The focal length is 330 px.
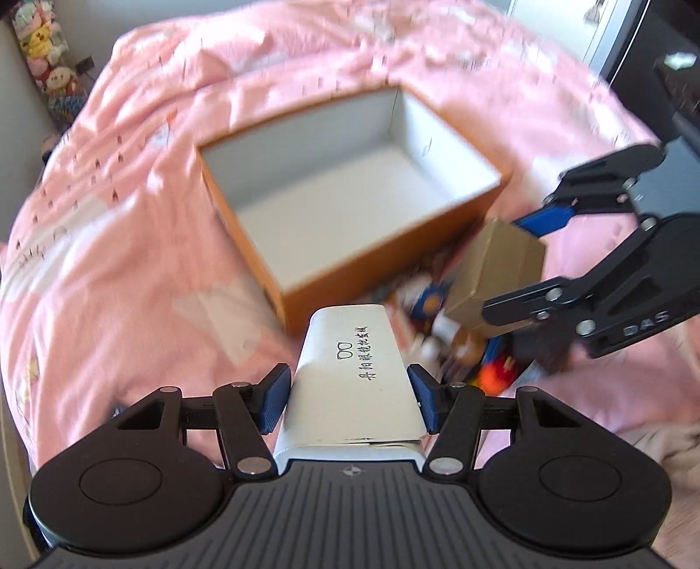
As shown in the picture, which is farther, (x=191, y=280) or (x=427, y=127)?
(x=427, y=127)

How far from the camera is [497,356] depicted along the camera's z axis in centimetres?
29.2

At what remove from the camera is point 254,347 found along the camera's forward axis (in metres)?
0.316

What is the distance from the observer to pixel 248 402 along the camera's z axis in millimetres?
95

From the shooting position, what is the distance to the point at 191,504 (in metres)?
0.045

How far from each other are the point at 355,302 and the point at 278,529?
29.9 cm

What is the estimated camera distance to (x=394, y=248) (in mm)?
284

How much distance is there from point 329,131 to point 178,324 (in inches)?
12.11

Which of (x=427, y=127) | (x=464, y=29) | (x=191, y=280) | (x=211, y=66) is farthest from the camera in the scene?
(x=464, y=29)

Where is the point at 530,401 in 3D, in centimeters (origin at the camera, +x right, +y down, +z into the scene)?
(5.3, 3.2, 8.3)

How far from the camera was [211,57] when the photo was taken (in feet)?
1.663

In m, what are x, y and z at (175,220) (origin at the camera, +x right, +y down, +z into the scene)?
(-0.233, -0.095, 0.380)

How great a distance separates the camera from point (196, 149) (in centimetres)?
29.5

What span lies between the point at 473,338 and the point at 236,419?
255mm

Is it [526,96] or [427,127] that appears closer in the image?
[427,127]

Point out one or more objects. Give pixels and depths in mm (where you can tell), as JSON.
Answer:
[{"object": "bedspread", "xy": [110, 219], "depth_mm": 310}, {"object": "orange box", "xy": [245, 228]}, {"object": "long white box", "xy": [350, 377], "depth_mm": 122}]

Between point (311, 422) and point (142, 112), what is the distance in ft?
2.143

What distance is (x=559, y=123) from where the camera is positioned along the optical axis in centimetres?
40.0
